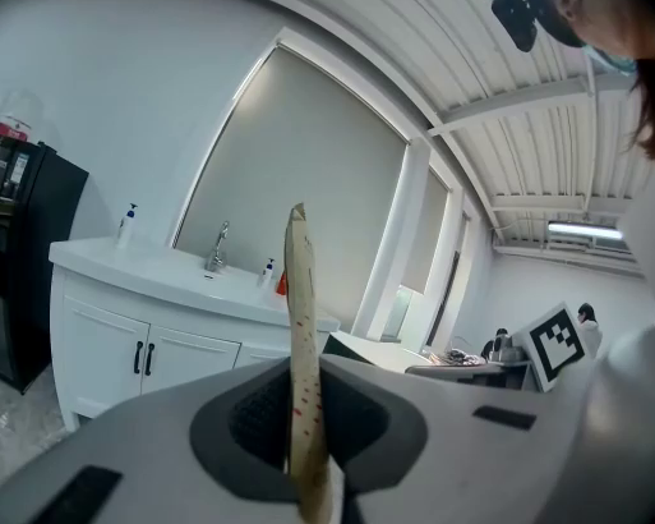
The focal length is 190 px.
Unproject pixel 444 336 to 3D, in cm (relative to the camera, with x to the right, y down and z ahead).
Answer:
(190.1, 118.3, 280.1)

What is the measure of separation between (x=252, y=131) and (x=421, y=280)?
7.869 ft

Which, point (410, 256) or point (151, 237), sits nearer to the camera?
point (151, 237)

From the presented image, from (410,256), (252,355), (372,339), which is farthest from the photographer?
(410,256)

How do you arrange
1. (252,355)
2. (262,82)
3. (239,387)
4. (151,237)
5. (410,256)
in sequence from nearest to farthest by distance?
1. (239,387)
2. (252,355)
3. (151,237)
4. (262,82)
5. (410,256)

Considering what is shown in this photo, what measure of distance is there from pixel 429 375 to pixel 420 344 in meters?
2.526

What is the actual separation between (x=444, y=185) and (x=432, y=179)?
0.349 m

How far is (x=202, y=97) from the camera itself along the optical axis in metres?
0.704

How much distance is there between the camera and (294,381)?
7.9cm

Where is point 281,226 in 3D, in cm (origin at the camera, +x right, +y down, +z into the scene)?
(-30.4, -23.6, 124.2)

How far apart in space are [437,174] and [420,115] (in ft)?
2.680

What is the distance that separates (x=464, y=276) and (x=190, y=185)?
363.7cm

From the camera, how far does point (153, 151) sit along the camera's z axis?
0.631m

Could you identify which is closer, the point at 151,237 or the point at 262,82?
the point at 151,237

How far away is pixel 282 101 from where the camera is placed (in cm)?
109.7

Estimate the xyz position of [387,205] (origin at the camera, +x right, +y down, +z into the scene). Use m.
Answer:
(0.589, -0.548, 1.819)

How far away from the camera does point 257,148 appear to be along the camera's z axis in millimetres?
1065

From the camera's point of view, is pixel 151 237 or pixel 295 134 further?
pixel 295 134

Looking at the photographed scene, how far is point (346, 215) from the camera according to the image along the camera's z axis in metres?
1.546

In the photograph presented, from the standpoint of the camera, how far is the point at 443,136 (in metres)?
1.801

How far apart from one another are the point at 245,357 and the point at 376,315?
4.314ft

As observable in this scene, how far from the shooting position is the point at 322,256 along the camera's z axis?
1.464m

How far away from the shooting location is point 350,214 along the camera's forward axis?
1567 millimetres
